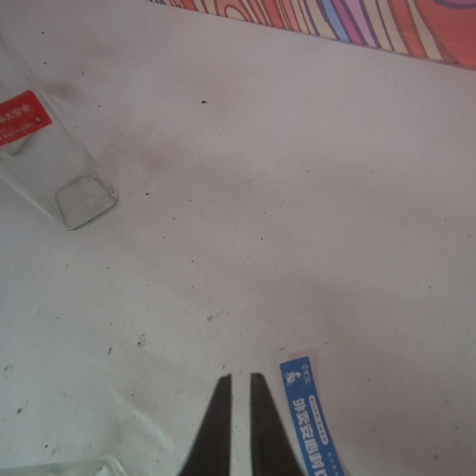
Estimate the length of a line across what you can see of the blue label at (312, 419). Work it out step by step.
Real size: about 2.1 cm
Edges: (294, 425), (324, 416)
Apparent size = sqrt((324 - 294)^2 + (425 - 416)^2) = 31 px
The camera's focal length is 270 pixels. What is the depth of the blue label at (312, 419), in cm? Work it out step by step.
Distance = focal length * real size / apparent size = 270 * 2.1 / 31 = 18.3 cm
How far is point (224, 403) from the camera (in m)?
0.078
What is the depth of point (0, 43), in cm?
13.9
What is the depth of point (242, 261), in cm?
22.7
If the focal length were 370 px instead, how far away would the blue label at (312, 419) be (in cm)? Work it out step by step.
Distance = focal length * real size / apparent size = 370 * 2.1 / 31 = 25.1 cm
